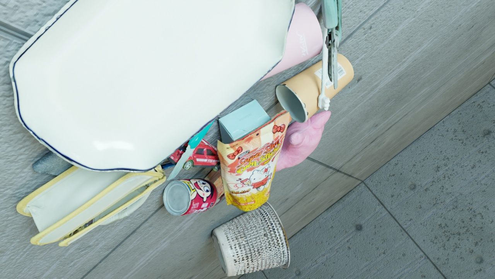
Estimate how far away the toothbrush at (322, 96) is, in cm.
53.2
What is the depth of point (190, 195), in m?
0.656
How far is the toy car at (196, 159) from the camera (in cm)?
56.9
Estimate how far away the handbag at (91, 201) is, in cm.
49.4
